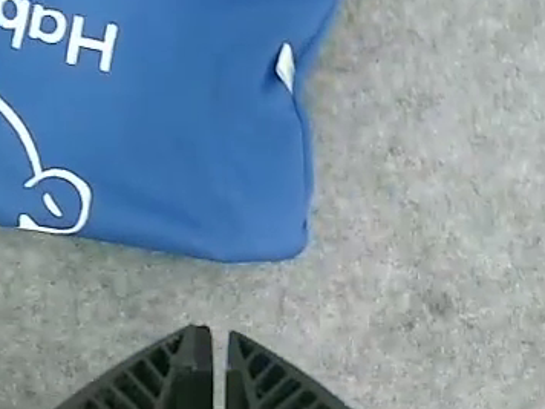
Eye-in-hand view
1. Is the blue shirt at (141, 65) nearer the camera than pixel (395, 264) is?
Yes.
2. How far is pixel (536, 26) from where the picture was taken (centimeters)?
Approximately 36.7 cm.
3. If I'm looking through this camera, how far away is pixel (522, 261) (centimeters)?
Approximately 35.8 cm.
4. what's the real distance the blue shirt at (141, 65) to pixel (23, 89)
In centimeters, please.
Approximately 4.7 cm.
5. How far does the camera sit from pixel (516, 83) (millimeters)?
Approximately 362 mm.
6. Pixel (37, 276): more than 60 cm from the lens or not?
No.
